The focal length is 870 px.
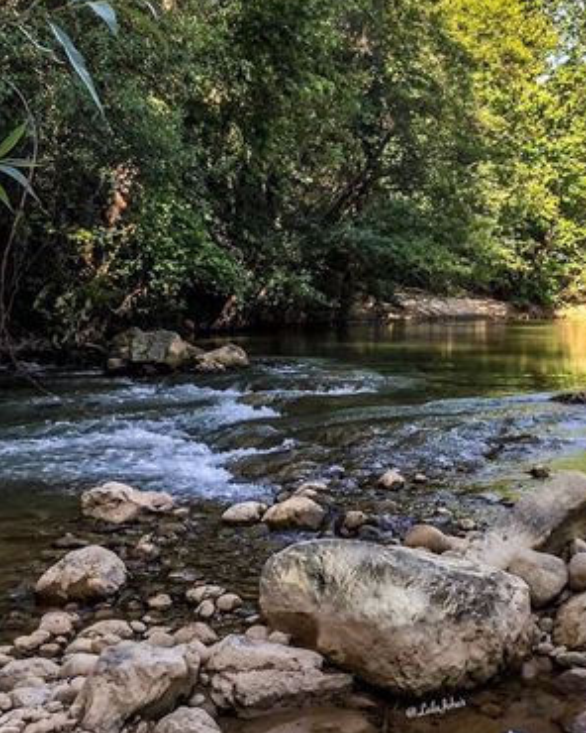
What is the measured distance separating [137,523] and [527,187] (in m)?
30.6

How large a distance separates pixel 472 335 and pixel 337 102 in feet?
25.8

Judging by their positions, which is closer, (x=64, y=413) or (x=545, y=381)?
(x=64, y=413)

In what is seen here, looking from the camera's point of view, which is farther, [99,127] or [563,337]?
[563,337]

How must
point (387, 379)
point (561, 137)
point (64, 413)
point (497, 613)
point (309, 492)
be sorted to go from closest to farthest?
point (497, 613) → point (309, 492) → point (64, 413) → point (387, 379) → point (561, 137)

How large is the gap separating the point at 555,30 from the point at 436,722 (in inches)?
1510

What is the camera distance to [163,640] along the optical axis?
4407 millimetres

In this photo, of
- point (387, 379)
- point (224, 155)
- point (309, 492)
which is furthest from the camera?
point (224, 155)

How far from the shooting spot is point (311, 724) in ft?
12.4

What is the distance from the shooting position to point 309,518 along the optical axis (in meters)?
6.44

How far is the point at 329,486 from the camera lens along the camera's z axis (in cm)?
756

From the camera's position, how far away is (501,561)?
16.5 feet

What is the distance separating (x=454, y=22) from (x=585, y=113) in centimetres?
912

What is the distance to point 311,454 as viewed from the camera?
8.83 meters

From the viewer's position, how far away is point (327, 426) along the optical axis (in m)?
10.2

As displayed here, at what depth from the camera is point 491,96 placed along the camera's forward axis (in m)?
33.8

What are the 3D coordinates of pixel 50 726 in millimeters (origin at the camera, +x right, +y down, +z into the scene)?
(-968, 1444, 3591)

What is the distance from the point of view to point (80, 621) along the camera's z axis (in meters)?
4.80

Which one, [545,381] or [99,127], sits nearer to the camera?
[99,127]

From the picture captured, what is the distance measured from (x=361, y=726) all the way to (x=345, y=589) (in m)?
0.65

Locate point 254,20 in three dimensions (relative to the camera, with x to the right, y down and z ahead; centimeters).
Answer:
(-68, -626, 1577)

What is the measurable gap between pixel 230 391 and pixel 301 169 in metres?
12.5

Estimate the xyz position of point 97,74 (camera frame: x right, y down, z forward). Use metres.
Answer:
(-2.39, -3.61, 10.91)
